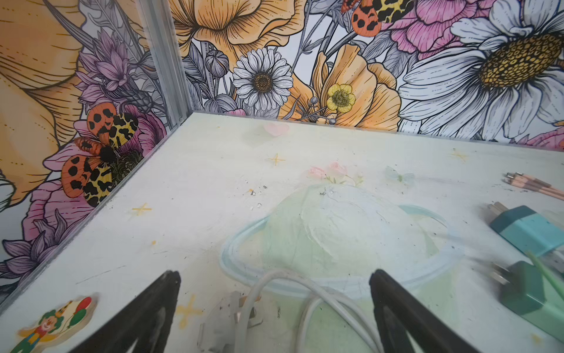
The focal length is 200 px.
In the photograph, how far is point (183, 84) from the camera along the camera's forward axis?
1.443ft

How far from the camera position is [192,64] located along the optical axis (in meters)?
0.424

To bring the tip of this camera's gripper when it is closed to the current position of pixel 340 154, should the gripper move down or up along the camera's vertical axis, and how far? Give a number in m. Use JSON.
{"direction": "up", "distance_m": 0.076}

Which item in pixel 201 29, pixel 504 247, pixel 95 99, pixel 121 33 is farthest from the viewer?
pixel 201 29

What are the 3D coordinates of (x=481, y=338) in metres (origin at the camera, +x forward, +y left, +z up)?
(0.165, -0.172, -0.131)

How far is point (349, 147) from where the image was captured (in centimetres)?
36.0

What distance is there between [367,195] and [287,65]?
0.914ft

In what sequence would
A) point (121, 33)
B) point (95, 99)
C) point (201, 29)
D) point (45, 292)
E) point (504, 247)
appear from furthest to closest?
point (201, 29), point (121, 33), point (95, 99), point (504, 247), point (45, 292)

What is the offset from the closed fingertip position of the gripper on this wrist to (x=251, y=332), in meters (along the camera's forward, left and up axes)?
(0.067, 0.018, -0.073)

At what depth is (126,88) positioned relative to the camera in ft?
1.092

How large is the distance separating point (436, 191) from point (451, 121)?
0.730ft

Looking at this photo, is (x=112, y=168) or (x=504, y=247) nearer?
(x=504, y=247)

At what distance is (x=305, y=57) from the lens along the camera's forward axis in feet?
1.263

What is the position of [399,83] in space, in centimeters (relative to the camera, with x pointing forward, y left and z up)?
(38.7, -24.5, 15.7)

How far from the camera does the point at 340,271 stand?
0.658 feet

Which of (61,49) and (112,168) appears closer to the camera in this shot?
(61,49)

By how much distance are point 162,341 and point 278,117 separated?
1.413 ft

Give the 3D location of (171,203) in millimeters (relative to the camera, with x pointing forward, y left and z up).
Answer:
(255, 133, -40)

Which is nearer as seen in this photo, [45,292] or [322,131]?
[45,292]

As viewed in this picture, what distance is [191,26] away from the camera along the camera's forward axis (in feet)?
1.254

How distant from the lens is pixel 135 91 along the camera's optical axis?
0.352 m

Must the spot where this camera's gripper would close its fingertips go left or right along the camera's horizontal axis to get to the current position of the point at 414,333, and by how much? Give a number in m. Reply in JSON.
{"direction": "right", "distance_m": 0.050}

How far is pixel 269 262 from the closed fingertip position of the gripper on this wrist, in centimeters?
11.7

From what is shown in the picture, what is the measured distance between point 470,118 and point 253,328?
0.533m

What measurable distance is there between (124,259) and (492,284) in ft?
1.209

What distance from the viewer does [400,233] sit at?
0.771 ft

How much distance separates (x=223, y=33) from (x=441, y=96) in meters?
0.442
